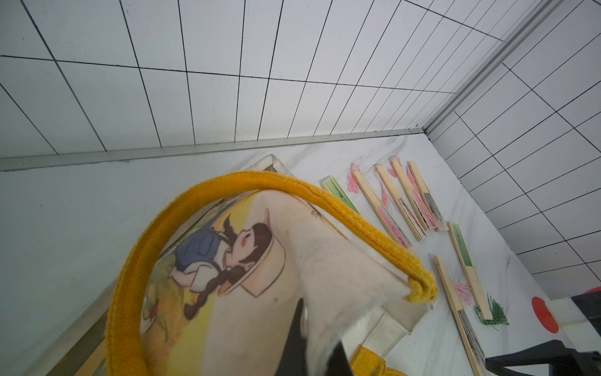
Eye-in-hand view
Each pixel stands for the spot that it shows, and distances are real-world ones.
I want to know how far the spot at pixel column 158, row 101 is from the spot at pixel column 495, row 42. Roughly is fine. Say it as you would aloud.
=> Eight hundred thirty-eight millimetres
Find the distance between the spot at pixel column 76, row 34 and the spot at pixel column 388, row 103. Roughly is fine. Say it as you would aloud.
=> Six hundred eight millimetres
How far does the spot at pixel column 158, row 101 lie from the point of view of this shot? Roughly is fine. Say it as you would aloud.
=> Three hundred twenty-eight millimetres
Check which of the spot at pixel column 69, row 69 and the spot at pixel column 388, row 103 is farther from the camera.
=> The spot at pixel column 388, row 103
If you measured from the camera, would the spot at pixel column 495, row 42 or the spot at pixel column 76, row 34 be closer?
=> The spot at pixel column 76, row 34
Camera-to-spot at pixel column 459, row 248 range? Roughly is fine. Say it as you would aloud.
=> Five hundred twenty-five millimetres
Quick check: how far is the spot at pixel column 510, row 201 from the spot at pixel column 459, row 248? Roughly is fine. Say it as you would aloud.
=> Three hundred three millimetres
